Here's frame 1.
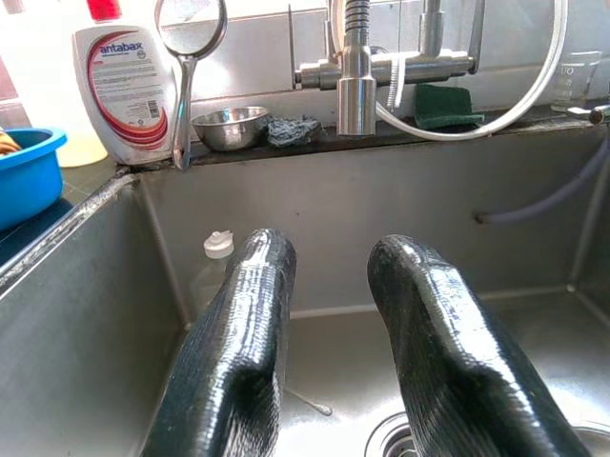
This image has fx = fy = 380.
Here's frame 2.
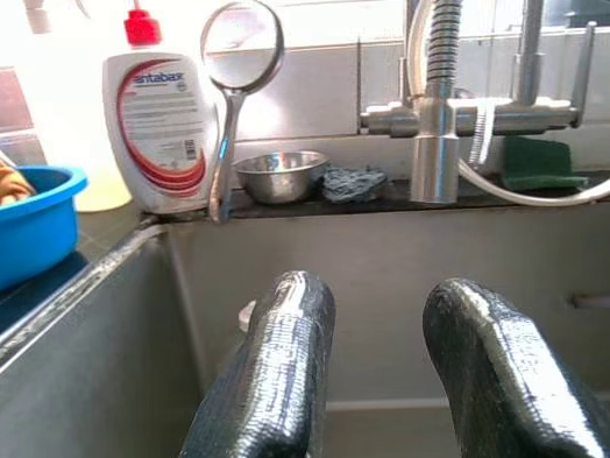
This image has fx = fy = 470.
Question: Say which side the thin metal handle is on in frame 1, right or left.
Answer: left

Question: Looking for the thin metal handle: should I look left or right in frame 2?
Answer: right

